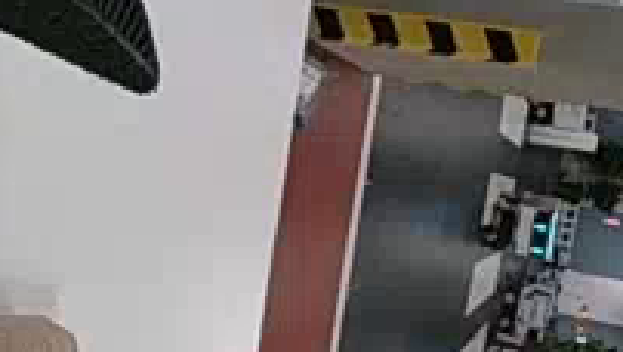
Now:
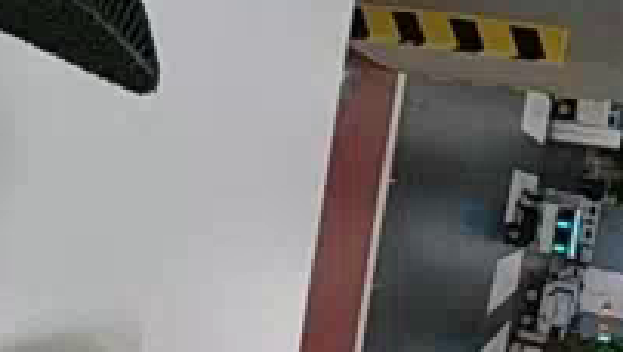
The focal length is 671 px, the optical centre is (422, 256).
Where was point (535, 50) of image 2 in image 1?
[509, 54]
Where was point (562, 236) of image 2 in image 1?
[540, 239]
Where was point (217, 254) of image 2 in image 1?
[167, 254]
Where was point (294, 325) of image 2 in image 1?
[252, 326]
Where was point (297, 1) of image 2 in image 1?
out of view
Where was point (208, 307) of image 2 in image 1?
[157, 307]
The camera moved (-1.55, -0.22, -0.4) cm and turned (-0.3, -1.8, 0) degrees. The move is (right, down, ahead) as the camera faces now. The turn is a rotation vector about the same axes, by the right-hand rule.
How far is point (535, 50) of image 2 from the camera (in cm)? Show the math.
Same point in image 1: (509, 54)
Lens distortion: small
Without the rotation = (509, 54) rotated by (0.3, 1.8, 0) degrees = (531, 49)
Parallax in x = 531 - 535 = -4 px, too small to triangulate
Depth by eye: about 199.7 cm
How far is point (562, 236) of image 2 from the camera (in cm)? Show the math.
Same point in image 1: (540, 239)
Lens distortion: small
Without the rotation = (540, 239) rotated by (0.3, 1.8, 0) degrees = (562, 235)
Parallax in y = 235 - 236 = -1 px, too small to triangulate
Depth by eye: about 697.0 cm
